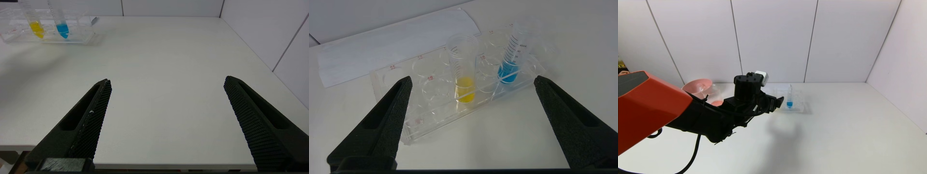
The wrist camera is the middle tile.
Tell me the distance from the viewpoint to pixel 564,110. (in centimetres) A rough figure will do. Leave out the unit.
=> 8
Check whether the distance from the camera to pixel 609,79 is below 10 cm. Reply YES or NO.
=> NO
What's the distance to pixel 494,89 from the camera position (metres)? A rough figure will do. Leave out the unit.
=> 0.26
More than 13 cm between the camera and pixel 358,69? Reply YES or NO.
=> YES
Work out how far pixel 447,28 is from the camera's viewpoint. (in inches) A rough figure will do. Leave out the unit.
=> 13
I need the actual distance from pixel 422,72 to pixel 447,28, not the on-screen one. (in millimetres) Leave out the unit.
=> 122
